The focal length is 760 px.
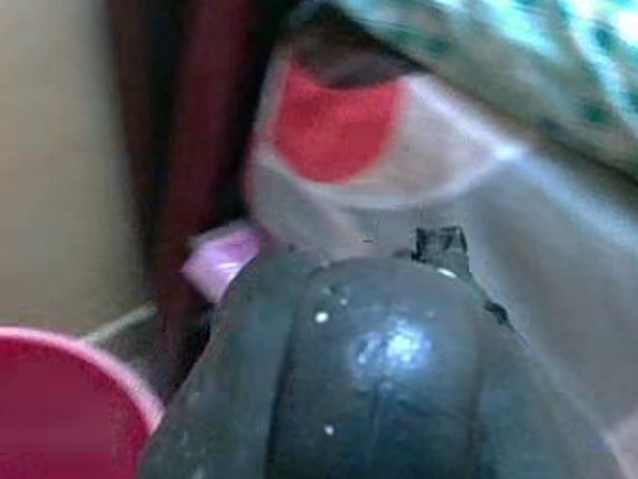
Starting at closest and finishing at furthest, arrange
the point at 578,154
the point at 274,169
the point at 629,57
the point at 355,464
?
the point at 355,464, the point at 629,57, the point at 578,154, the point at 274,169

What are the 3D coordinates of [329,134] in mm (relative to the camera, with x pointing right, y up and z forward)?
(8, 77, 562)

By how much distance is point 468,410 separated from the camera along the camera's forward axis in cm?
6.1

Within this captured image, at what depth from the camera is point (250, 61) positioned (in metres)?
0.59

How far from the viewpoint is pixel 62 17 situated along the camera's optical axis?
597 millimetres

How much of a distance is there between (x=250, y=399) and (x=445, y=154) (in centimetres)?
45.8

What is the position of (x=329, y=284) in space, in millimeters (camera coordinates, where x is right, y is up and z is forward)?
(1, -4, 67)

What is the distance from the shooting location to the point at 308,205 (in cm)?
60.2

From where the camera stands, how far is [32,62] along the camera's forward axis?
1.976 ft

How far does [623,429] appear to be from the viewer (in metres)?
0.49

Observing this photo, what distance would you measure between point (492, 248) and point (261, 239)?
0.780 feet

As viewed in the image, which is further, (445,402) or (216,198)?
(216,198)

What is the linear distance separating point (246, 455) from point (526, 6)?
0.43m

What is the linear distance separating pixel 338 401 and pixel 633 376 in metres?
0.46

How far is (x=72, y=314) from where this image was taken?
0.83 meters

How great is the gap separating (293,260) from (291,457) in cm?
2.4

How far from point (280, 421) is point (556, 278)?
451mm

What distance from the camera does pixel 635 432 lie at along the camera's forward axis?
19.03 inches

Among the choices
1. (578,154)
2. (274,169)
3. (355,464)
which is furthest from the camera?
(274,169)

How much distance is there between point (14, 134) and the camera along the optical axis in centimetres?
63.1

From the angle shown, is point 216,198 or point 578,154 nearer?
point 578,154

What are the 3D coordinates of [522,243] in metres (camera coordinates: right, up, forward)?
(0.130, -0.002, 0.491)

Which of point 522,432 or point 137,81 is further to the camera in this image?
point 137,81
